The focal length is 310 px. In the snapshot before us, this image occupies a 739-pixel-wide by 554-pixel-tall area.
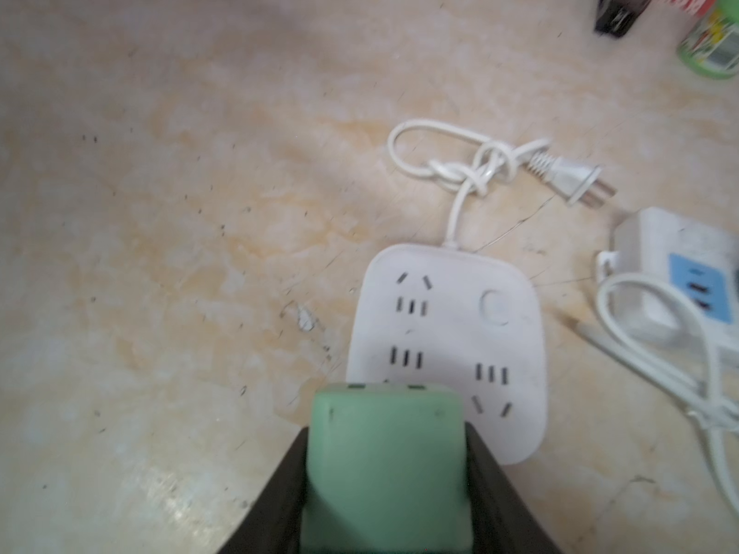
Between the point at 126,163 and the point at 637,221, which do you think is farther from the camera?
the point at 126,163

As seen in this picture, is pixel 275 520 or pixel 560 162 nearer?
pixel 275 520

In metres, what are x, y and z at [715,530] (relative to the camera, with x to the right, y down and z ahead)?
(0.176, 0.121, 0.153)

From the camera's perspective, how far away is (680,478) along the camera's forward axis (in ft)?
0.528

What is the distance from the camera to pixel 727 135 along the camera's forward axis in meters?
0.271

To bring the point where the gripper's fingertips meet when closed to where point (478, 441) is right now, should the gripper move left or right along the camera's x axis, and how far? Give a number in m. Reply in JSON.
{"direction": "right", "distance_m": 0.028}

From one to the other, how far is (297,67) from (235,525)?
1.016 feet

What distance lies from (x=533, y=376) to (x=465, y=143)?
7.00 inches

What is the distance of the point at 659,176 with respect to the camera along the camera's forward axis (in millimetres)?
246

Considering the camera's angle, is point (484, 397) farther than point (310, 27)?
No

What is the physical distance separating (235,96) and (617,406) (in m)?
0.338

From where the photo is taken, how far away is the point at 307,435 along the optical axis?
0.090m

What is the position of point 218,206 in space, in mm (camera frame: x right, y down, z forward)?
(-102, -45, 214)

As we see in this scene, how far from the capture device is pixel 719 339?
161 millimetres

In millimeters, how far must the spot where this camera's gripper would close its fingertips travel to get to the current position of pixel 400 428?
22

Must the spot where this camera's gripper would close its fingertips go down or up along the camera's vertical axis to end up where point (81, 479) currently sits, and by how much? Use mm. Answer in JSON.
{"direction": "down", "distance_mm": 40}

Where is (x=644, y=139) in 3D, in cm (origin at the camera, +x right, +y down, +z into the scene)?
(24.4, -11.5, 26.3)

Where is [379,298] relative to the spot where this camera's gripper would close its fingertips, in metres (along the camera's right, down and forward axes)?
(0.003, -0.038, 0.067)

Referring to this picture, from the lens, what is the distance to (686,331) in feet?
0.534

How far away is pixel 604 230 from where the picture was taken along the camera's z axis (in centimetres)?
22.2

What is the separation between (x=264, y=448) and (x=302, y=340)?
53 millimetres

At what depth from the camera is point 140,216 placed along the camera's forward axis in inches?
8.20

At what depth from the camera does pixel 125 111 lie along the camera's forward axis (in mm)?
243

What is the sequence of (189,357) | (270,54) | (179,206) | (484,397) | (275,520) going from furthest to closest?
(270,54) > (179,206) > (189,357) > (484,397) > (275,520)

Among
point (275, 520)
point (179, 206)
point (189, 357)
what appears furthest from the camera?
point (179, 206)

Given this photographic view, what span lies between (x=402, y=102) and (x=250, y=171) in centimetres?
13.9

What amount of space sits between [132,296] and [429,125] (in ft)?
0.767
